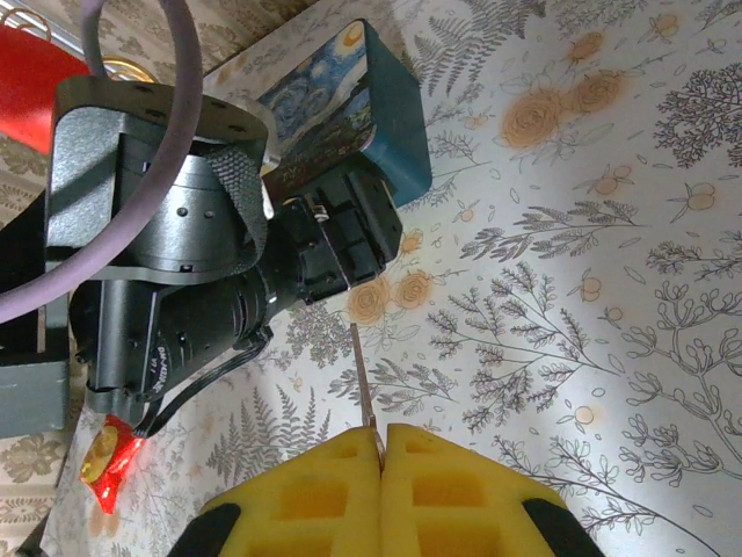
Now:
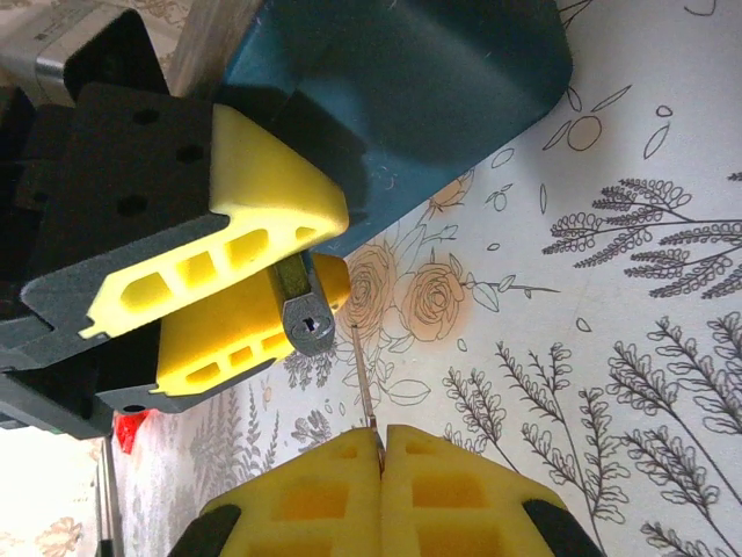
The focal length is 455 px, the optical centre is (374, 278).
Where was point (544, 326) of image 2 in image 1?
[465, 283]
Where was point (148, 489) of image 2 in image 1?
[143, 532]
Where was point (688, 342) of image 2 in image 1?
[511, 272]
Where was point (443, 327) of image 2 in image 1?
[421, 299]
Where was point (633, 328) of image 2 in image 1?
[496, 273]
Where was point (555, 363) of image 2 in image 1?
[472, 294]
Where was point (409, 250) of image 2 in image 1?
[394, 273]
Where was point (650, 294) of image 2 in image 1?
[499, 261]
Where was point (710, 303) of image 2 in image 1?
[515, 259]
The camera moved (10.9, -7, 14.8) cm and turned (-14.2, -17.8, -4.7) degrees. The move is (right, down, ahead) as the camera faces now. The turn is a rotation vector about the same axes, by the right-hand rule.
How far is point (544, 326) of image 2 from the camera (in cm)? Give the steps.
Same point in image 1: (465, 283)
Lens distortion: small
With the camera's turn undone = (465, 283) rotated by (14.2, 17.8, 4.7) degrees = (637, 176)
Shift in y = 176 - 326 = -150 px
Pixels from centre = 176 - 278 = -102 px
Depth = (focal length × move down - pixels from centre × move ahead) / shift = (455 × (-7) - (-102) × 14.8) / (-150) = (-3185 - (-1509.6)) / (-150) = -1675.4 / (-150) = 11.2 cm
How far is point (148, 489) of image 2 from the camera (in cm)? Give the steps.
Same point in image 1: (143, 532)
Lens distortion: small
With the camera's turn undone = (143, 532) rotated by (14.2, 17.8, 4.7) degrees = (302, 372)
Shift in x = 302 - 148 = 154 px
Pixels from centre = 302 - 374 = -72 px
Depth = (focal length × move right - pixels from centre × move ahead) / shift = (455 × 10.9 - (-72) × 14.8) / 154 = (4959.5 - (-1065.6)) / 154 = 6025.1 / 154 = 39.1 cm
